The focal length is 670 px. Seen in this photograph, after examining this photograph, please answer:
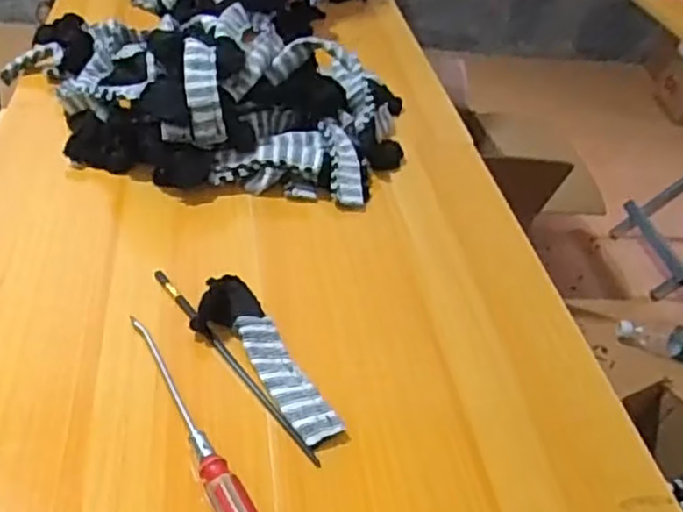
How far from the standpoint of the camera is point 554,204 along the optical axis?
1.447 metres

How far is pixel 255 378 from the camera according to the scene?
0.525 metres

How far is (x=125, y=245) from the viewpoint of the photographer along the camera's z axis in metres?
0.632

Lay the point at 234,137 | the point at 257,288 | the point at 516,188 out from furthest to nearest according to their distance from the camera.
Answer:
the point at 516,188 > the point at 234,137 > the point at 257,288

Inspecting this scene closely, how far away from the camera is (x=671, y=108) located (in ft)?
8.043

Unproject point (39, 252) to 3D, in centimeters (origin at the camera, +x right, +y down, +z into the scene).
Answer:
(-28.4, -0.4, 59.3)

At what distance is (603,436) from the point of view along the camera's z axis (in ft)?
1.839

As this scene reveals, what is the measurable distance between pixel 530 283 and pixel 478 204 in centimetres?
14.5

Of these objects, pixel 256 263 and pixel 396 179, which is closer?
pixel 256 263

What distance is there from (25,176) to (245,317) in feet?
1.022

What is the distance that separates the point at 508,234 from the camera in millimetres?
772

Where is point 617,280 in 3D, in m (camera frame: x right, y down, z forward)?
(0.632, 0.068, 1.710)

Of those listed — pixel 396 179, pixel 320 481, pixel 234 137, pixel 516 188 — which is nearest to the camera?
pixel 320 481

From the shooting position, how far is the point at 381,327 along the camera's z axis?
0.610 meters

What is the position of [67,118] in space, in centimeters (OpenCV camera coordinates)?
(-32.6, -16.3, 77.1)

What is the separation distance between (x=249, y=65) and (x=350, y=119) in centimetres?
14.2

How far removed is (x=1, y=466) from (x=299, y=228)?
387mm

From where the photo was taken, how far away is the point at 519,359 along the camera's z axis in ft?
2.008

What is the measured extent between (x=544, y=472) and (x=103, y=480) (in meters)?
0.328

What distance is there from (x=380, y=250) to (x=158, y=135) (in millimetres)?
263

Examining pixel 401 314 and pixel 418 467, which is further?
pixel 401 314

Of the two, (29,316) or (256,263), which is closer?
(29,316)

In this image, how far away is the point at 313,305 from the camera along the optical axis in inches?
24.04
